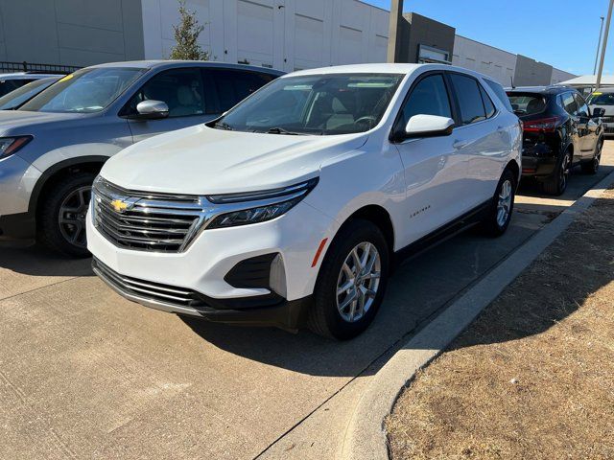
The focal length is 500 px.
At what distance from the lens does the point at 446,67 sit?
4699 mm

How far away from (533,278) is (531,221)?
8.50 ft

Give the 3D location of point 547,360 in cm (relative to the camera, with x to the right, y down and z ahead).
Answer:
(146, 80, 302)

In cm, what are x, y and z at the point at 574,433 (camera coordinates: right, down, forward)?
(129, 98, 239)

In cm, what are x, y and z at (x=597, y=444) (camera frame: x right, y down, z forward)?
(135, 100, 231)

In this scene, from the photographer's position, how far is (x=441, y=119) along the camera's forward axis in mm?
3545

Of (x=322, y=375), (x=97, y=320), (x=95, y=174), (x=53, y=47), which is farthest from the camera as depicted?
(x=53, y=47)

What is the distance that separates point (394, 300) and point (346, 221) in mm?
1242

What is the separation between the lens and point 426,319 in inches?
147

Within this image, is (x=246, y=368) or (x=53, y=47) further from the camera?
(x=53, y=47)

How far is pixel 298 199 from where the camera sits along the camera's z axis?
2.77 m

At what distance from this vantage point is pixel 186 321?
365 cm

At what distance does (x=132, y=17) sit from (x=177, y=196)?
893 inches

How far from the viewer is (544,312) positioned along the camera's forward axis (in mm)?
3654

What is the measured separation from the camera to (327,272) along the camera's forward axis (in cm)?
296

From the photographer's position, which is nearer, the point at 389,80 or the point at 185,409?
the point at 185,409

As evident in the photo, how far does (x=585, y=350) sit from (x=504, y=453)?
4.18ft

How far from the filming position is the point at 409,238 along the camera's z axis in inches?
150

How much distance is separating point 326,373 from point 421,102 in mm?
2338

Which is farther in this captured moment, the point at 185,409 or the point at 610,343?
the point at 610,343

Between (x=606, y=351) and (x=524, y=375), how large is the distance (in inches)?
27.5

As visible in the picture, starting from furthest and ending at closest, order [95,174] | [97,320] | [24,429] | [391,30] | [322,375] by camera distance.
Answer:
[391,30] → [95,174] → [97,320] → [322,375] → [24,429]

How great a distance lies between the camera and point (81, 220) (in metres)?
4.77
